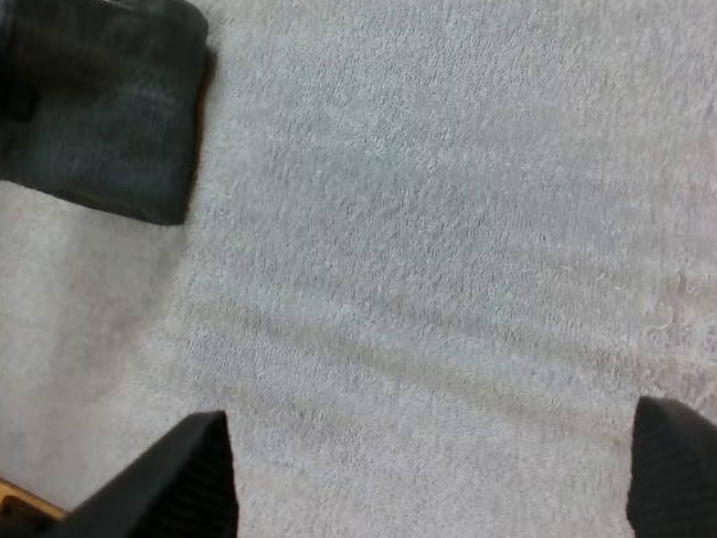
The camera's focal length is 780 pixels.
The distance between the lens and the point at 414,497 is 39 cm.
The z-distance from the camera to the point at 608,429 is 35 cm.
From where the picture was taken, the folded towel at 105,108 is about 50 cm away.
The camera depth at the point at 549,533 is 35 cm.
The estimated distance from the point at 608,429 to the folded towel at 105,108 is 35 cm.
